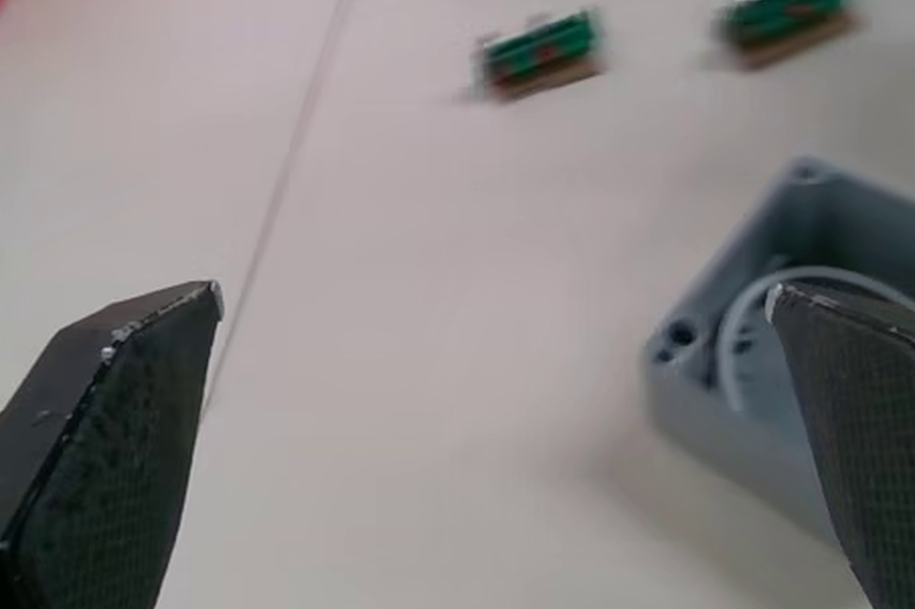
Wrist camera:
- gripper aperture needed for the small green connector block @ (551, 55)?
- 0.9 inches
- Whats the length of the small green connector block @ (551, 55)
- 1.8 inches
